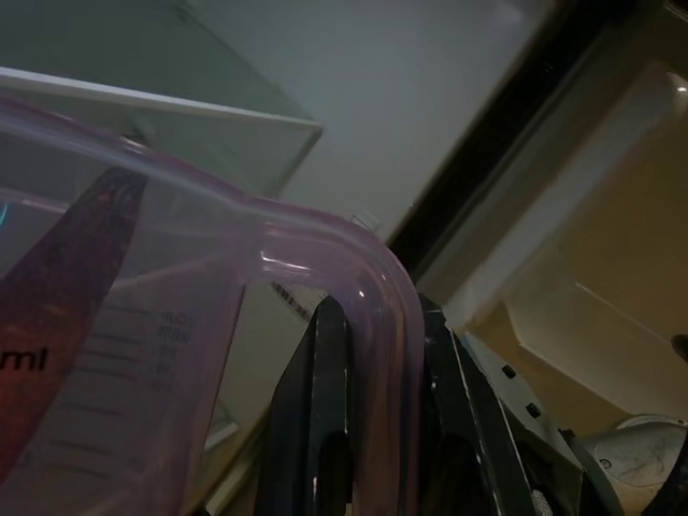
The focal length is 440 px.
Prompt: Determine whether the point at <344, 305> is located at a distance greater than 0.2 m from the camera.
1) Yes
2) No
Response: 2)

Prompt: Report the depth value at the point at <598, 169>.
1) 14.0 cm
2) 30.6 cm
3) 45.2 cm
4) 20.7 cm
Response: 2)

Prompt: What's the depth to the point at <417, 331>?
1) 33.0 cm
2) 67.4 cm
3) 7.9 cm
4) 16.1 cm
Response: 3)

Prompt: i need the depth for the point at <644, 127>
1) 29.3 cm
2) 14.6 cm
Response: 1)

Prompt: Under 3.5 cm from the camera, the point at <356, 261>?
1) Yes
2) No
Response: 2)

